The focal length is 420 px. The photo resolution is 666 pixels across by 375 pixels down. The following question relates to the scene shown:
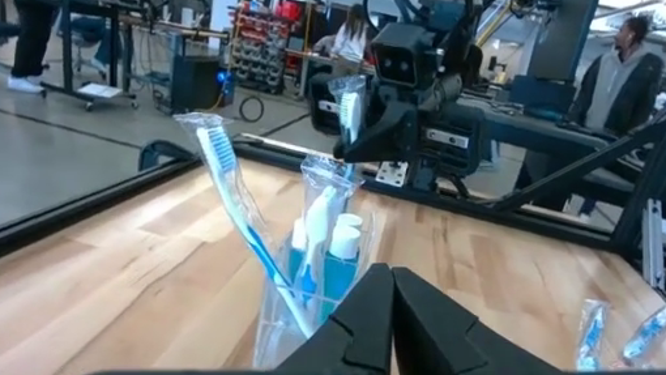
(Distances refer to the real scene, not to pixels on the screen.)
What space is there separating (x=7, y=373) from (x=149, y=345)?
0.233 ft

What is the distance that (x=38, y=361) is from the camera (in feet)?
0.794

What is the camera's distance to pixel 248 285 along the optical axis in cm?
33.6

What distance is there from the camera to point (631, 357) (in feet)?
1.087

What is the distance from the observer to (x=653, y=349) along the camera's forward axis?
1.135 feet

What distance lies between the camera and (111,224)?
1.245 feet

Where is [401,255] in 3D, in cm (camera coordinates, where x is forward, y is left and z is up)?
(41.8, -6.9, -6.8)

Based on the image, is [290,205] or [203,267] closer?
[203,267]

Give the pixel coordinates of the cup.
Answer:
(281, 340)

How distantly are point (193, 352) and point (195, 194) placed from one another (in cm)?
21.9

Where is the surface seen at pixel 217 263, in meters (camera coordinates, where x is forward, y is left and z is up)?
(0.355, 0.096, -0.064)

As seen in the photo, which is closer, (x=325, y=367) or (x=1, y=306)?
(x=325, y=367)

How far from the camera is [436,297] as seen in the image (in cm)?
8.3

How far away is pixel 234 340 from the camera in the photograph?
0.924ft

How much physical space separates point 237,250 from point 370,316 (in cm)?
31.7

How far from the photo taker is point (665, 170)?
0.620 metres

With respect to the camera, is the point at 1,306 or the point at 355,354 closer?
the point at 355,354

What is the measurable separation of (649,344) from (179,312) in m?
0.392
